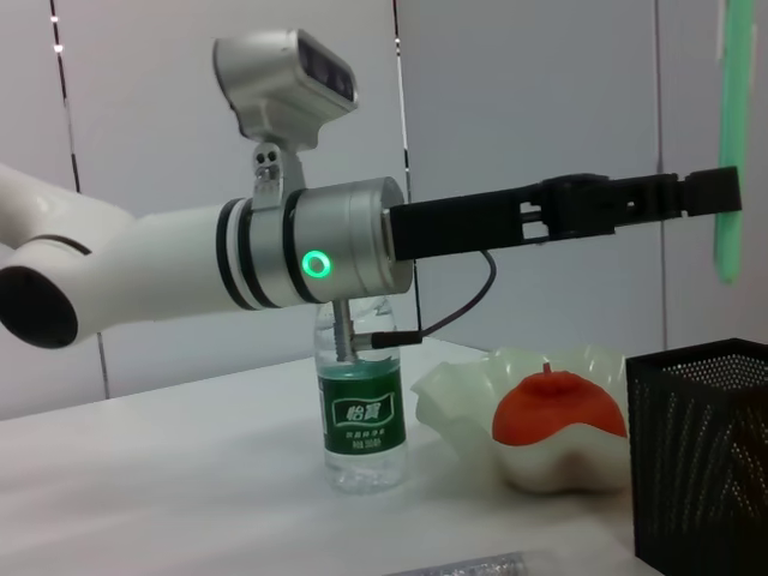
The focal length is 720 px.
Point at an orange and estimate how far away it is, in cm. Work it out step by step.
Location: (558, 409)
Edge pixels: (497, 407), (612, 397)
Apparent span = √((612 − 497)² + (407 − 397)²) = 115 px
Physical span ≈ 7.6 cm
Distance = focal length × physical span / apparent span = 720 × 7.6 / 115 = 47.6 cm
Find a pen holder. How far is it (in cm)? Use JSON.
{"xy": [708, 456], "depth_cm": 33.1}
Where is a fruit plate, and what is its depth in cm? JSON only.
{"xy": [462, 389], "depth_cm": 59.4}
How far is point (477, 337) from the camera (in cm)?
91.0
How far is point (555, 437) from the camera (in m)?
0.428
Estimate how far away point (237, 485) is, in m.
0.547
